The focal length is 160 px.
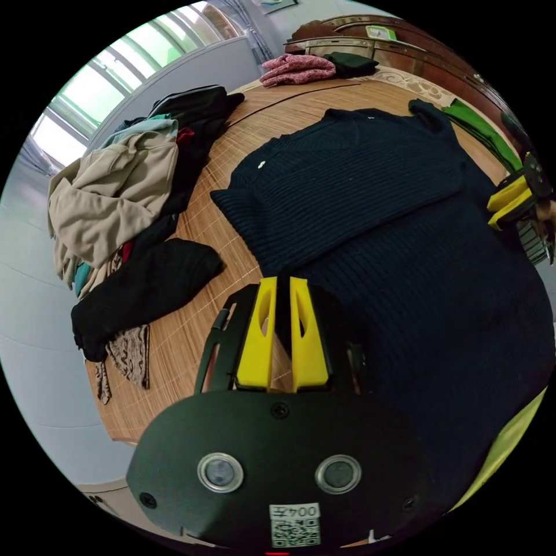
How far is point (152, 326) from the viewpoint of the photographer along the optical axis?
0.992 feet

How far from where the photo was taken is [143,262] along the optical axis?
26.9 centimetres

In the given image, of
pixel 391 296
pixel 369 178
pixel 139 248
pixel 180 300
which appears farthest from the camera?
pixel 139 248

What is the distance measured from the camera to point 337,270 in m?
0.203

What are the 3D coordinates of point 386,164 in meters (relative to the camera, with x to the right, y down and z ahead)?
(0.197, -0.221, 0.216)

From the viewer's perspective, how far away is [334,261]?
0.208m

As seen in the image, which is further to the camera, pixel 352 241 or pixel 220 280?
pixel 220 280

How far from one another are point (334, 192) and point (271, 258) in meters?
0.147

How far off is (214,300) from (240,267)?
0.071 metres

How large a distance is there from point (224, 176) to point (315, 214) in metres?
0.289

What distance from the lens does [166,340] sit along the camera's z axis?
0.904 feet

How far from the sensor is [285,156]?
11.66 inches

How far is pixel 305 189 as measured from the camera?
246 mm

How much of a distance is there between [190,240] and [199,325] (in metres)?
0.167

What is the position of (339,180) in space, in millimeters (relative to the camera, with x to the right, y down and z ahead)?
(101, -174, 234)

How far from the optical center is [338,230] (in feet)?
0.694

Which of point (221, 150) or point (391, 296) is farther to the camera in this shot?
point (221, 150)

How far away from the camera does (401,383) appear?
0.469 feet

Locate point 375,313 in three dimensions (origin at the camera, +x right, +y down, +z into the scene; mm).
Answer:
(115, 36, 174)

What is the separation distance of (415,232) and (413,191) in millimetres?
82

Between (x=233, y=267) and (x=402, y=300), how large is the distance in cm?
25.3

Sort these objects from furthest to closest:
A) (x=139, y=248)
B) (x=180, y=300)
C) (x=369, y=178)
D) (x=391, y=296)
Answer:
(x=139, y=248) → (x=180, y=300) → (x=369, y=178) → (x=391, y=296)

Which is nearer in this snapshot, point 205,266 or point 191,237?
point 205,266
